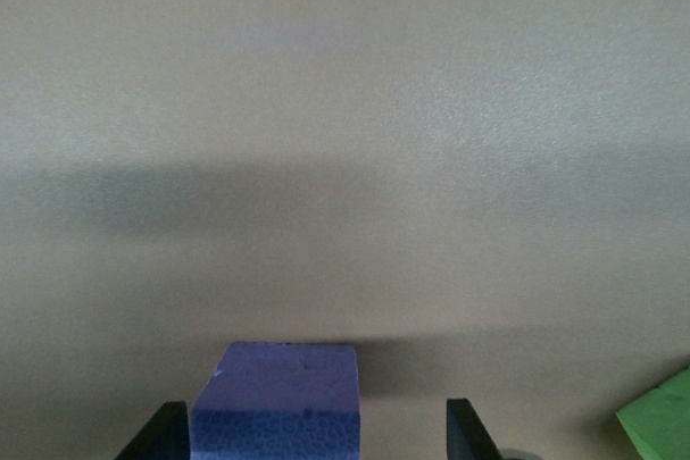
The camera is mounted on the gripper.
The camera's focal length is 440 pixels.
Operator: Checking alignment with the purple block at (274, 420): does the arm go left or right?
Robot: To center on the purple block at (274, 420), the arm must translate left.
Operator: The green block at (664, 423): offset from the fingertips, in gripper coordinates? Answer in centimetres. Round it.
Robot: The fingertips will meet the green block at (664, 423) after a gripper-frame move of 15 centimetres right, 2 centimetres down and 3 centimetres forward.
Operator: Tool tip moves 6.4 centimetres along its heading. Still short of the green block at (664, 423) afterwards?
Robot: No.
